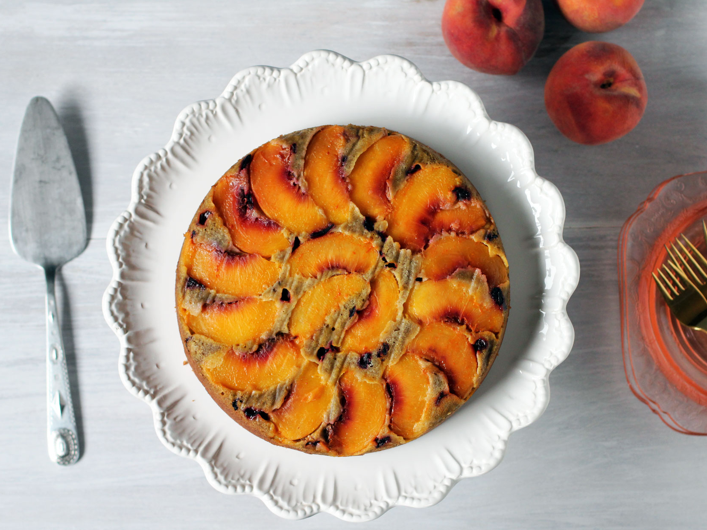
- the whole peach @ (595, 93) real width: 7.1 centimetres.
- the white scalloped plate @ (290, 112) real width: 31.2 centimetres.
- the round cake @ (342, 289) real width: 20.8 centimetres.
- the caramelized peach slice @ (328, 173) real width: 2.5 centimetres.
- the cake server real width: 5.3 centimetres.
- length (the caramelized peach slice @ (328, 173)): 6.1 centimetres.
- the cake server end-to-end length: 28.3 centimetres.
